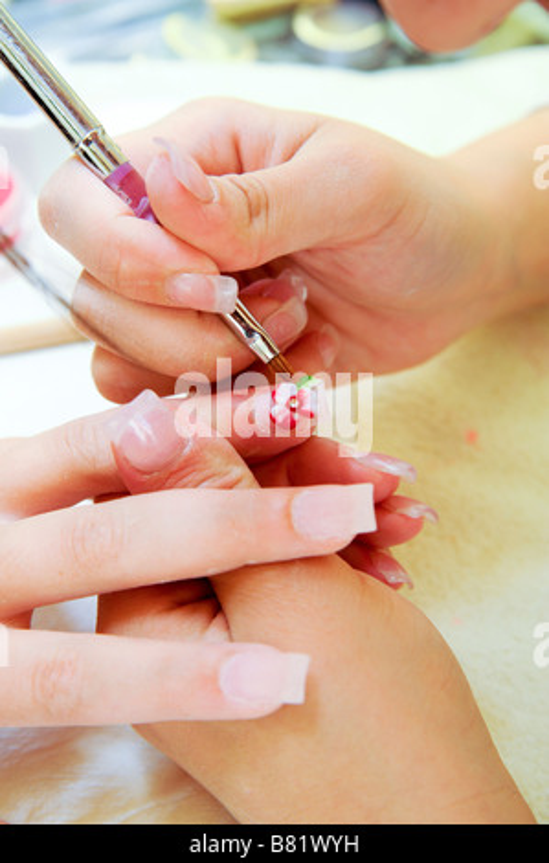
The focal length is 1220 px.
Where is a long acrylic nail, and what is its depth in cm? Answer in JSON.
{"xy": [265, 678], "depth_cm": 25.3}
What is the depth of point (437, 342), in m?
0.373
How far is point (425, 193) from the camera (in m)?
0.330
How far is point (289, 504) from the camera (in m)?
0.264
